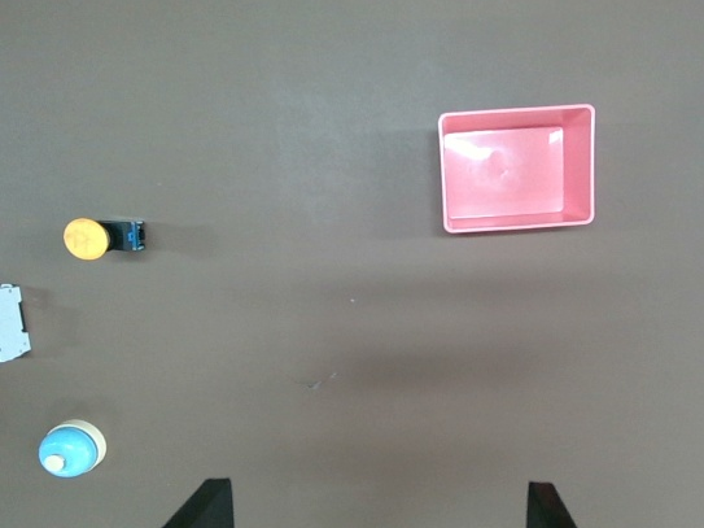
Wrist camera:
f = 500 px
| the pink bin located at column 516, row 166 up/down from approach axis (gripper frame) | up by 17 cm |
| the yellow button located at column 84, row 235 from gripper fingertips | 44 cm |
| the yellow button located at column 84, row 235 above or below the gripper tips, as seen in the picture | above |
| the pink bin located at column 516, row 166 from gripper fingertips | 44 cm |
